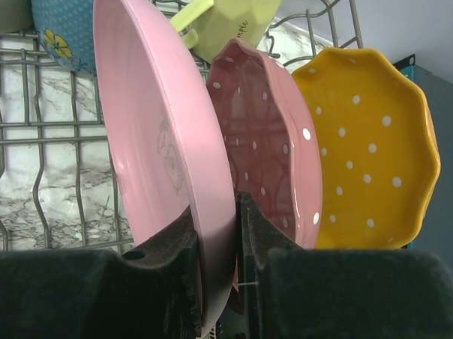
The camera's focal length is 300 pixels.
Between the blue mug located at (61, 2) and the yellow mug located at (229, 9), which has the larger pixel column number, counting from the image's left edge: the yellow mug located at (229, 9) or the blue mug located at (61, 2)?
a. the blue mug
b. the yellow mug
b.
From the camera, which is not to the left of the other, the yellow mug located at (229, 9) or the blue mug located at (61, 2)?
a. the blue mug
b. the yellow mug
b.
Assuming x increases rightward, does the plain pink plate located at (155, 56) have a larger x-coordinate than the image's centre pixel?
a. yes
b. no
b.
